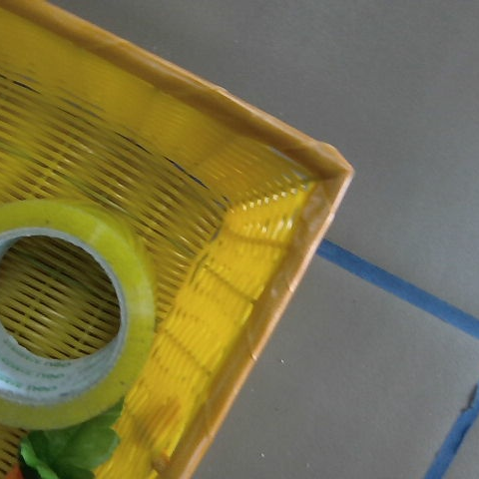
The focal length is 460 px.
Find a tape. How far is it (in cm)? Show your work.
Pixel: (20, 388)
Opposite edges: (36, 200), (36, 428)
Apparent size = 428 - 200 = 228 px
Real size ≈ 10.7 cm
Depth = focal length · real size / apparent size = 460 · 10.7 / 228 = 21.6 cm
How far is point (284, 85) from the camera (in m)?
0.262
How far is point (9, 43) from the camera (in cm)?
22.3
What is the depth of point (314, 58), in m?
0.262
